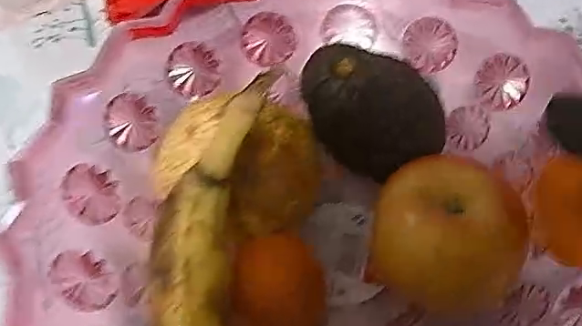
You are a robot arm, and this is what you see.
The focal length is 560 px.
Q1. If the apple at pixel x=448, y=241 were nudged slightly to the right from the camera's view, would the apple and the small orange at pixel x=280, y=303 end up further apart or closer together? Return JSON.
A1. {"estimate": "further apart"}

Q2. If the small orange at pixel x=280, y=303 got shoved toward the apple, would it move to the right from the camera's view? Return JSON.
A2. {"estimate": "yes"}

